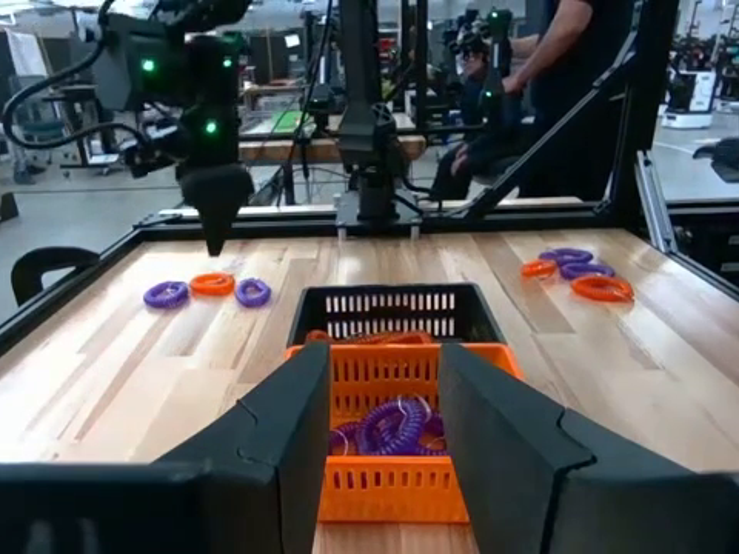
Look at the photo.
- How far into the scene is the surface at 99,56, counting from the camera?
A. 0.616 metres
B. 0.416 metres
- B. 0.416 metres
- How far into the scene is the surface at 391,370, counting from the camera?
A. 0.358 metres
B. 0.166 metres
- A. 0.358 metres
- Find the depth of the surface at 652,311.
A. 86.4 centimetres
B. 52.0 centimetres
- B. 52.0 centimetres
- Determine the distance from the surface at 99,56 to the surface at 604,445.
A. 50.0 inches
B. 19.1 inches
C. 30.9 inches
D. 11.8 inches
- B. 19.1 inches
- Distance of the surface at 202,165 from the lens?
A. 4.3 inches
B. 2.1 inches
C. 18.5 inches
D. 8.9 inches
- C. 18.5 inches
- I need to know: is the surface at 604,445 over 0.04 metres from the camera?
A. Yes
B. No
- A. Yes
